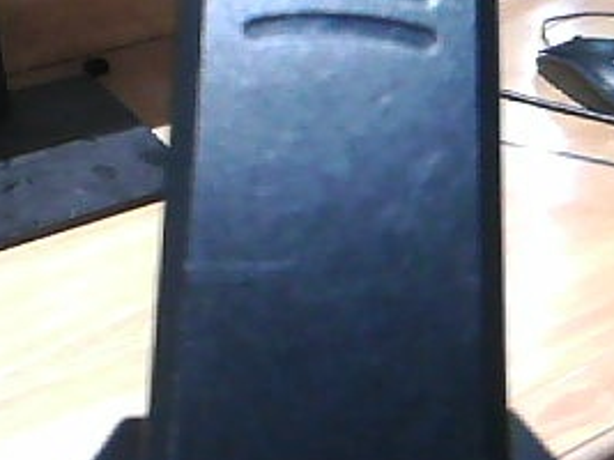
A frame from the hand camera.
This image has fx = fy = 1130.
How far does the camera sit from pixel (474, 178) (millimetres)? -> Approx. 102 mm.
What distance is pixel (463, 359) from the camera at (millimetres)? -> Approx. 99 mm.
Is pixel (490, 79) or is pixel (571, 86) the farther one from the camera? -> Pixel (571, 86).
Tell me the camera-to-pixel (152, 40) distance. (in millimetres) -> Approx. 967 mm.
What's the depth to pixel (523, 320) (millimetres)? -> Approx. 643 mm.
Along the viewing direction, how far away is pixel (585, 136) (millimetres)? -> Approx. 820 mm.
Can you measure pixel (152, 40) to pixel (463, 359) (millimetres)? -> Approx. 897 mm.
